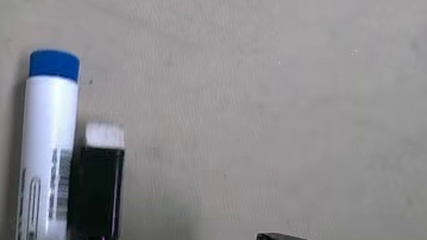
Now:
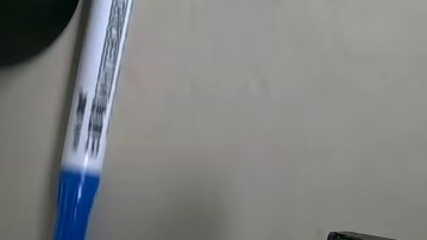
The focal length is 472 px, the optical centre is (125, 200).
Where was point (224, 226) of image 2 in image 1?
out of view
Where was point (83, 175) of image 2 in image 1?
out of view
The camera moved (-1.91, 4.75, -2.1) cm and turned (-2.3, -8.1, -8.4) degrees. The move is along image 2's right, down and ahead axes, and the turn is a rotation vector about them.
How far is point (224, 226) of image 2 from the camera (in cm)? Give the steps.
Match in image 1: out of view, so can't triangulate
Depth ≈ 15.2 cm
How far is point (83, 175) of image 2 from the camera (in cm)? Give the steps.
Match in image 1: out of view, so can't triangulate
Depth ≈ 15.3 cm
